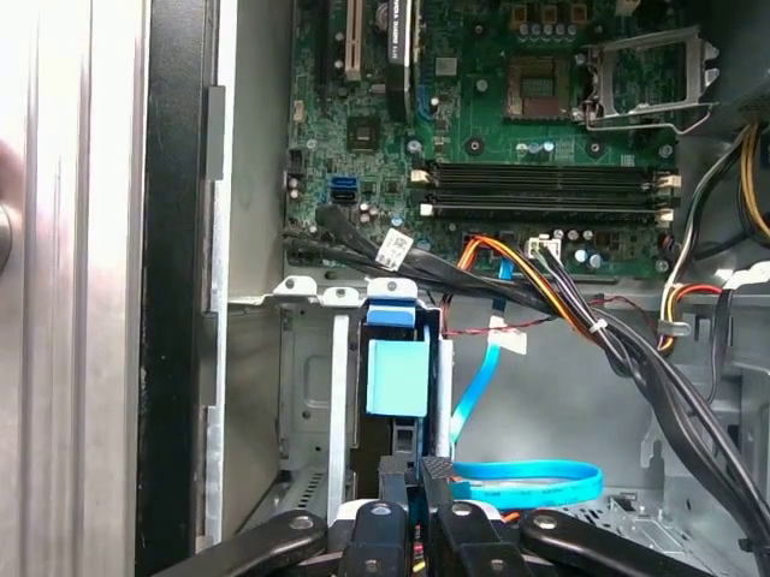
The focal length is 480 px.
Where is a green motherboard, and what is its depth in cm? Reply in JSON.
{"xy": [498, 81], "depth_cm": 30.2}
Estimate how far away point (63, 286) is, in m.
0.341
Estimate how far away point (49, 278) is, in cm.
34.2
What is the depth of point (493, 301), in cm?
26.1
